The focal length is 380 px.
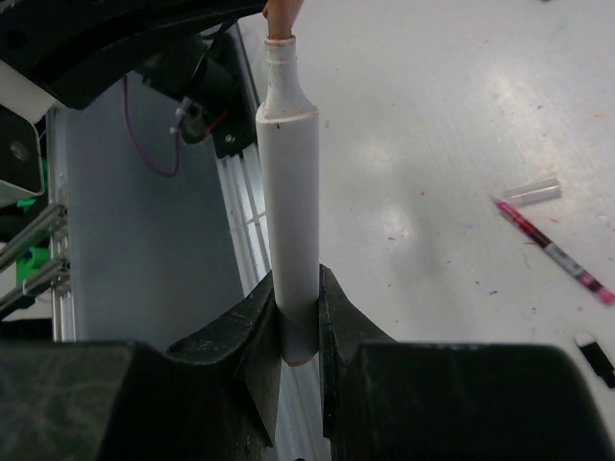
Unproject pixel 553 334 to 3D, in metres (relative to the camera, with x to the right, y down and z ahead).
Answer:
(0.195, 0.086, 0.304)

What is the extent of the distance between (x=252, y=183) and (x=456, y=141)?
263 millimetres

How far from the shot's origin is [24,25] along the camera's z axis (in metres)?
0.137

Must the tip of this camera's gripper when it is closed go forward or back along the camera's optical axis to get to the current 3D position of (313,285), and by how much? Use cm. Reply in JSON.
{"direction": "back", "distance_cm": 4.5}

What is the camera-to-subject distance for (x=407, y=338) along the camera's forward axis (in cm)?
36.6

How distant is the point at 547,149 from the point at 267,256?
318 mm

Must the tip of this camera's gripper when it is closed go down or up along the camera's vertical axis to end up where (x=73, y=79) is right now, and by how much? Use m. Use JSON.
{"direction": "up", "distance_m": 0.084}

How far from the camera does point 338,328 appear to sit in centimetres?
8.5

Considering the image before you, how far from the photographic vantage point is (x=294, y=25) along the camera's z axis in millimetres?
513

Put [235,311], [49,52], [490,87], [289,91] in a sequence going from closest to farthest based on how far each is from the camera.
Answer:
[289,91]
[235,311]
[49,52]
[490,87]

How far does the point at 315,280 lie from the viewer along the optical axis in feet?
0.339

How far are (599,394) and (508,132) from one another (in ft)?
0.744

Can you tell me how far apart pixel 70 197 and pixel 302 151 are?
2.831ft

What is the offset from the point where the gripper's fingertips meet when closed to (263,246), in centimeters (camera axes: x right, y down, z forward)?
(-5.9, 0.4, 33.1)

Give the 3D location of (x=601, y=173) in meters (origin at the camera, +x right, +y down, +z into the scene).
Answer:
(0.233, -0.045, 0.304)

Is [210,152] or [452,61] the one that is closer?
[452,61]

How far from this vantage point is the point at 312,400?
40.8cm

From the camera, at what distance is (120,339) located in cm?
60.5

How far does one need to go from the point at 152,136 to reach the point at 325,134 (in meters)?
0.354

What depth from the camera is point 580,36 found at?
0.327 m

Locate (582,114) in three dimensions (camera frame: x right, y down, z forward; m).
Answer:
(0.228, -0.096, 0.317)

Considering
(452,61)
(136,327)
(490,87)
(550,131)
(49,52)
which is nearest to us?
(49,52)

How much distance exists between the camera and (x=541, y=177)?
0.326 metres

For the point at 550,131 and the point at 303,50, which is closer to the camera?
the point at 550,131

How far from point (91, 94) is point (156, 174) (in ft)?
1.574

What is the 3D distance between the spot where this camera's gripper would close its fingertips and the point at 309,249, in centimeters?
5.7

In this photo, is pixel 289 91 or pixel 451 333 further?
pixel 451 333
